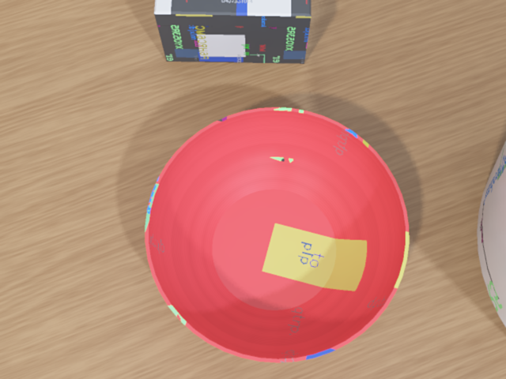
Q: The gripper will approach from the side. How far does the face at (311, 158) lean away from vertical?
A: 39 deg.
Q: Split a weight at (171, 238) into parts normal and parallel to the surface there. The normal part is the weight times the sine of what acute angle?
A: 35 deg.
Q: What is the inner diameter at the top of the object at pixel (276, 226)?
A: 9.6 cm.
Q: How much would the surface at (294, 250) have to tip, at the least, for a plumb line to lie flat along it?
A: 90 deg.
